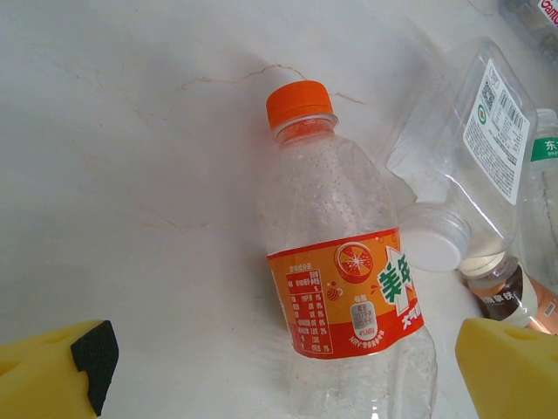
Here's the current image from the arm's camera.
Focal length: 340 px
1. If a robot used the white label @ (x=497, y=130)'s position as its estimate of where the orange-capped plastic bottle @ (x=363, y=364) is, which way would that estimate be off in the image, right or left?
right
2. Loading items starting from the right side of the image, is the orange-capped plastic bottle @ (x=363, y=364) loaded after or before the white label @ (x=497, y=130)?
after
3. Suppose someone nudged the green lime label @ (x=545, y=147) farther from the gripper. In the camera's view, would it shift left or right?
right
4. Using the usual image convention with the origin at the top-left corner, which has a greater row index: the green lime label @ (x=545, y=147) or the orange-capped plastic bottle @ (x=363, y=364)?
the orange-capped plastic bottle
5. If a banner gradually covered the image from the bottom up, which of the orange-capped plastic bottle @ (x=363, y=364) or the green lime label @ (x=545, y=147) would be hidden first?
the orange-capped plastic bottle
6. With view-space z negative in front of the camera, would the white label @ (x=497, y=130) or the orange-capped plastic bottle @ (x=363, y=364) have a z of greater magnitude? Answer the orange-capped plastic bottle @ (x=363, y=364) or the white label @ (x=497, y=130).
the white label
